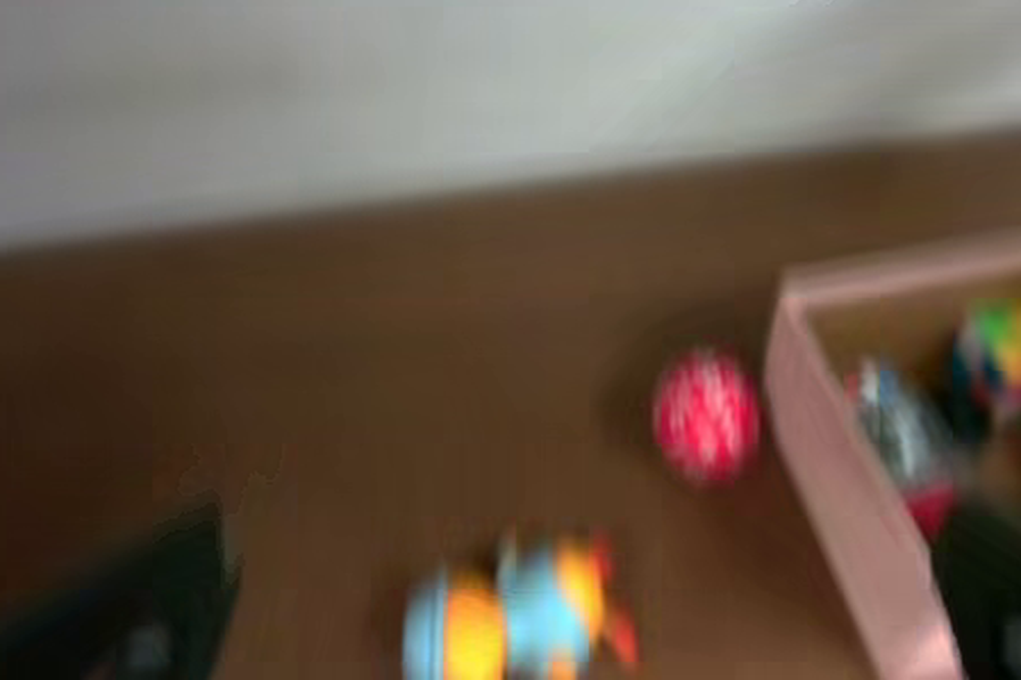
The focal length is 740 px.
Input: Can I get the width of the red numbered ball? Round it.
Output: 0.06 metres
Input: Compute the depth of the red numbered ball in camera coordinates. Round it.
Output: 0.43 metres
